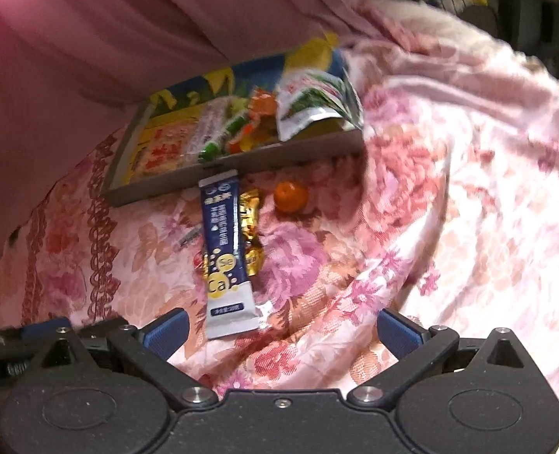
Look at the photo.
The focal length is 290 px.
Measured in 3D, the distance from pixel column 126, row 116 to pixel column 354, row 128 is 0.507 m.
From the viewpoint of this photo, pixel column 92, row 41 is 0.417 m away.
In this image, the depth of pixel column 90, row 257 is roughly 0.332 m.
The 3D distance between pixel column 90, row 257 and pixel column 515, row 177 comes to 0.525 m.
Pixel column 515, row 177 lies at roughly 0.231 m from the camera.
